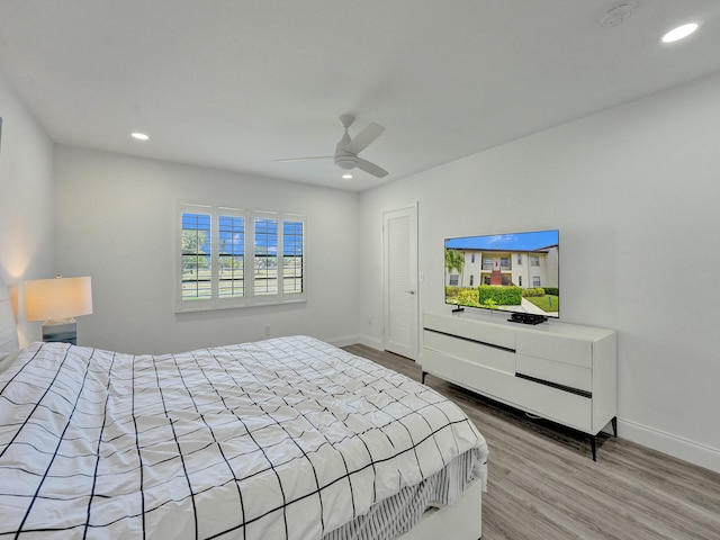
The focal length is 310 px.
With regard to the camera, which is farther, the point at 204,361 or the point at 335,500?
the point at 204,361

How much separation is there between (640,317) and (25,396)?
12.0ft

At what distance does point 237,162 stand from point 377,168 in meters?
1.97

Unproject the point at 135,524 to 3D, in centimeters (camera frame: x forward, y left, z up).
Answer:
(83, 59, -67)

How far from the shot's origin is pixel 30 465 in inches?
37.0

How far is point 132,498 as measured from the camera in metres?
0.91

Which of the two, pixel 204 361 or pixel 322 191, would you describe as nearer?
pixel 204 361

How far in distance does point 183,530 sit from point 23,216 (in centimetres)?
284

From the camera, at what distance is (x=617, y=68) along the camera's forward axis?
201 cm

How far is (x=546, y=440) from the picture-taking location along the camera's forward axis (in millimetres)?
2438

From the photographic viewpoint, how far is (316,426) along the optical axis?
138cm

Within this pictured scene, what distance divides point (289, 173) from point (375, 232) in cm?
159

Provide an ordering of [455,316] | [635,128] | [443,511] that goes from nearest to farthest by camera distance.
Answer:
[443,511], [635,128], [455,316]

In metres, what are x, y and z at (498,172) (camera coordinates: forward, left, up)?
(3.33, -1.47, 1.03)

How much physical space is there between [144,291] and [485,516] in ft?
12.7

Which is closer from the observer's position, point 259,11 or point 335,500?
point 335,500

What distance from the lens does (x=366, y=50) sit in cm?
184

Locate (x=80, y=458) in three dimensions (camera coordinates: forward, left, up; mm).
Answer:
(1096, 977, -659)

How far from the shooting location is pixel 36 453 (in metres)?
0.99

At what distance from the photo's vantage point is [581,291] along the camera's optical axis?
2.71 m

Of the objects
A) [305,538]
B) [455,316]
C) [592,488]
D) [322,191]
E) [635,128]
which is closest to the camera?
[305,538]

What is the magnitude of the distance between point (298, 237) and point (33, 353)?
3340mm

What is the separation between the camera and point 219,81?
7.06 ft
